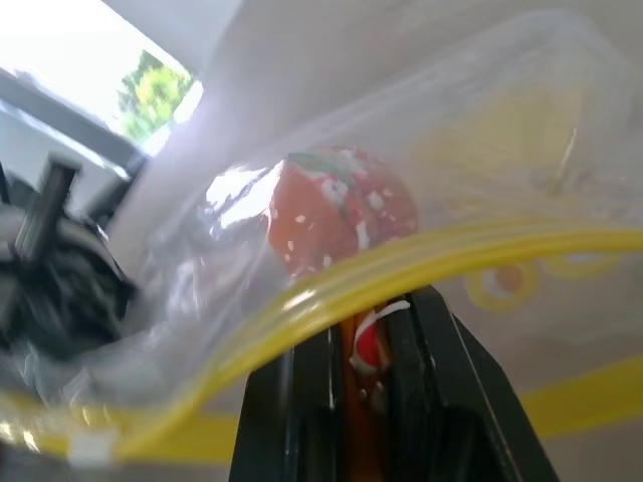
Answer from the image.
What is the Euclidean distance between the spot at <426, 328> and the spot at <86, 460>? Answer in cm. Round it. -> 7 cm
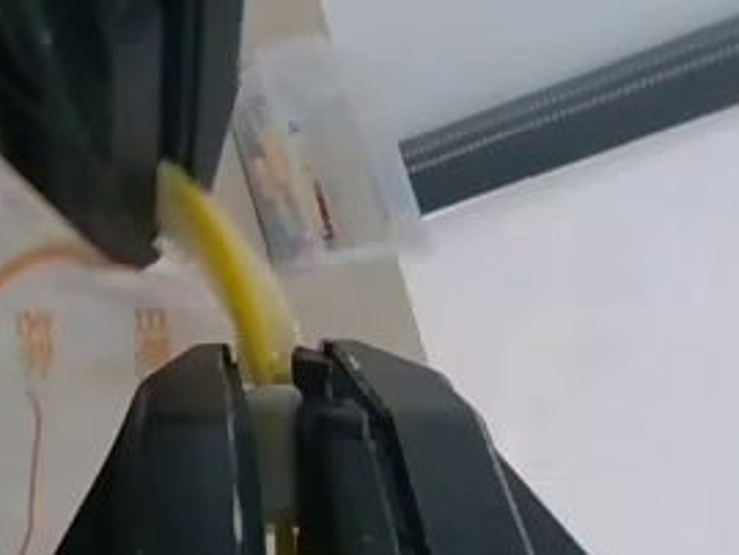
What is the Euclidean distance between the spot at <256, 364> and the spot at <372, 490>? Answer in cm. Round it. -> 2 cm
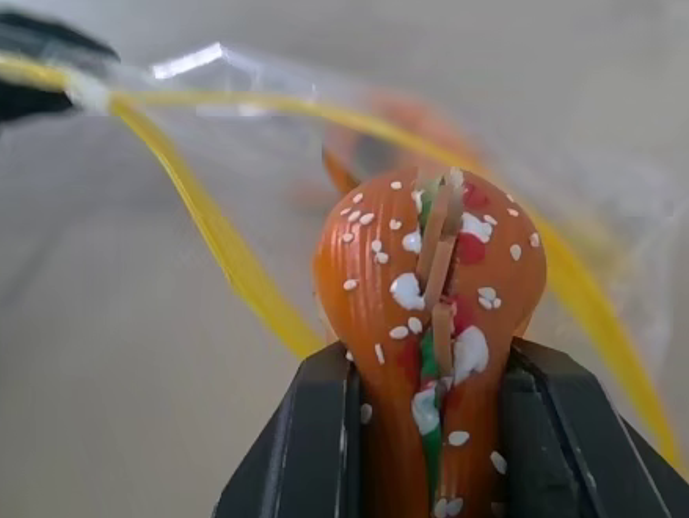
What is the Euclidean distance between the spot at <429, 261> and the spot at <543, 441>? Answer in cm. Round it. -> 3 cm
